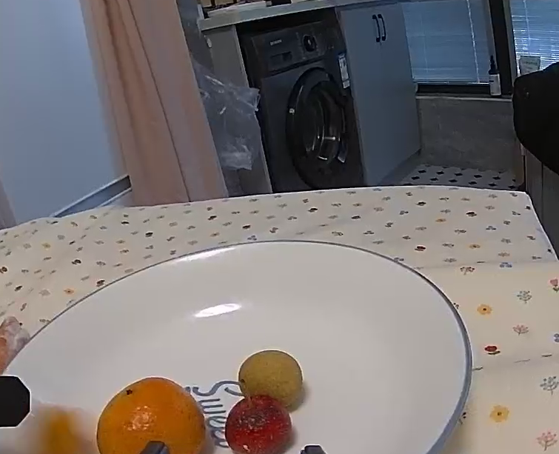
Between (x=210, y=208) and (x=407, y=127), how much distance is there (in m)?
2.232

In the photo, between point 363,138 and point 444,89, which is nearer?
point 363,138

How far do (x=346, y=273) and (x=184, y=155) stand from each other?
1.115 metres

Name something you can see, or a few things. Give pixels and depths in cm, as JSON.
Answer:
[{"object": "small orange fruit", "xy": [61, 439], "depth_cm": 20.5}, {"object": "white plate", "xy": [364, 295], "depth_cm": 26.1}, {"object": "yellowish longan", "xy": [270, 377], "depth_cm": 21.8}, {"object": "red fruit", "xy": [258, 425], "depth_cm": 19.5}]

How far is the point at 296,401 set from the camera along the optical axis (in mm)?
230

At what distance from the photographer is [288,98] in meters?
1.766

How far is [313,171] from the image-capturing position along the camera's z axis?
1.911 metres

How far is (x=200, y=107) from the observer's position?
4.444ft

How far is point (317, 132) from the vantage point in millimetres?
1912

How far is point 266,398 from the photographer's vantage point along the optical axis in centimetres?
20.6

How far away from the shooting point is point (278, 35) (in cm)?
170.8

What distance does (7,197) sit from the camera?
102.7 centimetres

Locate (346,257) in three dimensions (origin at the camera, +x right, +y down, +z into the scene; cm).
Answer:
(3.4, 1.5, 27.8)

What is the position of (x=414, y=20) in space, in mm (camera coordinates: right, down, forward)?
(688, -1061, 2614)

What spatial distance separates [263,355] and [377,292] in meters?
0.065

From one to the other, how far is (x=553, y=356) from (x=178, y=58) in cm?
122.2

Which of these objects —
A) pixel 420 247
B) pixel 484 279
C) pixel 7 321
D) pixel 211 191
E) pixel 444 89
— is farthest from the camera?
pixel 444 89

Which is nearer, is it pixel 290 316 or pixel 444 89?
pixel 290 316
